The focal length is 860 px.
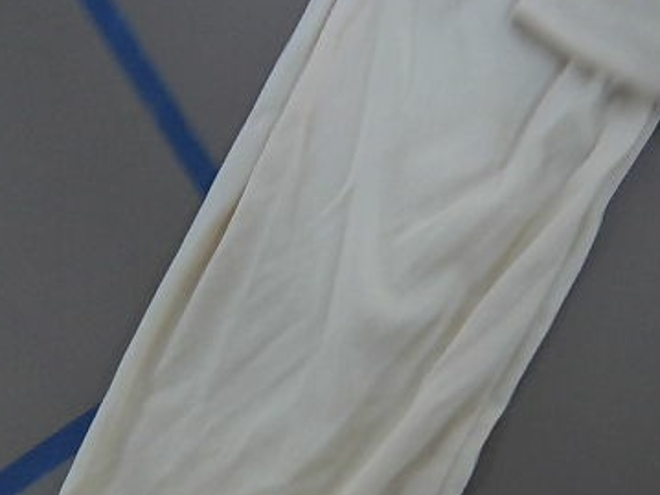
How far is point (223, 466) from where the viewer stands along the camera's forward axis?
27.9cm

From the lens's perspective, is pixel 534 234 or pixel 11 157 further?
pixel 11 157

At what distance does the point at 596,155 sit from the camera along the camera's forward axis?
11.40 inches

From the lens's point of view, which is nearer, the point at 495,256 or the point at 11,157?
the point at 495,256

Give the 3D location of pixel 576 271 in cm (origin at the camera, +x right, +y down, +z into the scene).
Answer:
(8.2, 0.8, 28.3)

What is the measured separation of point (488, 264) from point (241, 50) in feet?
0.38

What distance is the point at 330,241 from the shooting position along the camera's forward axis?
0.29m

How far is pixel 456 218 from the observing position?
0.948ft

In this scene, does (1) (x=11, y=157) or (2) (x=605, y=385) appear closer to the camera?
(2) (x=605, y=385)

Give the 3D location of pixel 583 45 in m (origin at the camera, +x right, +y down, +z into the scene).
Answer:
(0.088, -0.070, 0.297)

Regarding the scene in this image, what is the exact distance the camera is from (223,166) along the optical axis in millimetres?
298

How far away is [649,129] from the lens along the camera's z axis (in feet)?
0.95

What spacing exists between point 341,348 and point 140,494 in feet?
0.27

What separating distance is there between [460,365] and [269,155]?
9.6 centimetres

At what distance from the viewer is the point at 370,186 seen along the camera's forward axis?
29.1cm

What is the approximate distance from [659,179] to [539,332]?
0.07m

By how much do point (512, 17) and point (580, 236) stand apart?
81 mm

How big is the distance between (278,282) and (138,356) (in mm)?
52

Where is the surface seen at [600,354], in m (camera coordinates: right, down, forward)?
(0.089, 0.035, 0.277)

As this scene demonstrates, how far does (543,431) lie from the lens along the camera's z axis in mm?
275

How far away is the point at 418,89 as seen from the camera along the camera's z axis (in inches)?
11.72
